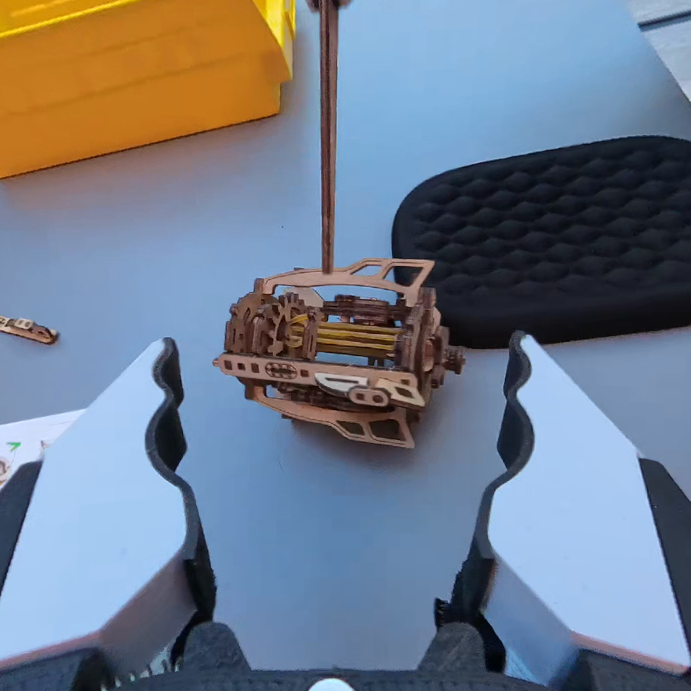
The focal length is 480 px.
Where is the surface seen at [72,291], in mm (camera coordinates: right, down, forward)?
(-191, -36, 338)

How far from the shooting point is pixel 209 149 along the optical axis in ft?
1.32

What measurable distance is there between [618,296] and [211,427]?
0.21 metres

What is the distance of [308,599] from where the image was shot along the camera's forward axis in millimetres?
198

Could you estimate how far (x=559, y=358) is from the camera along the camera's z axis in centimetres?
23.8

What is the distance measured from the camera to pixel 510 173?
290 mm

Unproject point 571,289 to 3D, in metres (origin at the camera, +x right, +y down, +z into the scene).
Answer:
(0.110, -0.026, 0.236)

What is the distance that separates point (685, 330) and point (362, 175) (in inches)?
8.64

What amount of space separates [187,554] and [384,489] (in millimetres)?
159

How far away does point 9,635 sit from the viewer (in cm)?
5.8

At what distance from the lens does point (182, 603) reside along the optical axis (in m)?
0.07

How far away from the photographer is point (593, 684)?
0.175 ft

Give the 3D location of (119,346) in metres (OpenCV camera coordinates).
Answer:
(-0.142, 0.002, 0.301)

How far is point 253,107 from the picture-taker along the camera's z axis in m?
0.40

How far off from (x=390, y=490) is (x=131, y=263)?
24.6cm

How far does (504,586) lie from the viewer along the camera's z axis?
6.6 centimetres
